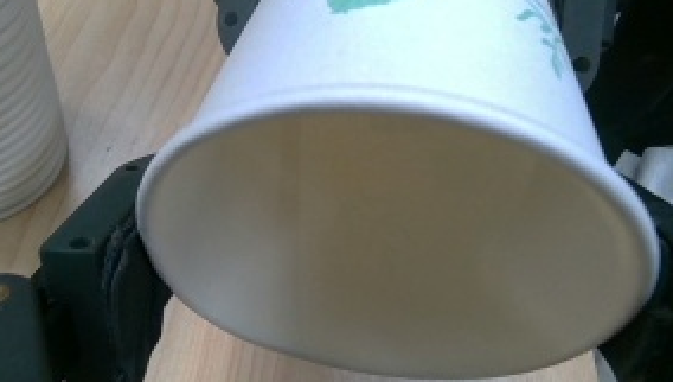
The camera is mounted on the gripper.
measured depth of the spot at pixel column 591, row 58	10 centimetres
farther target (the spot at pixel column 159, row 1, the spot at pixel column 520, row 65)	The spot at pixel column 159, row 1
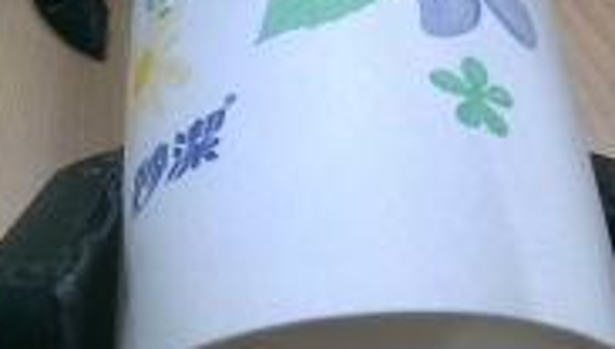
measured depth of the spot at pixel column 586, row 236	7 centimetres
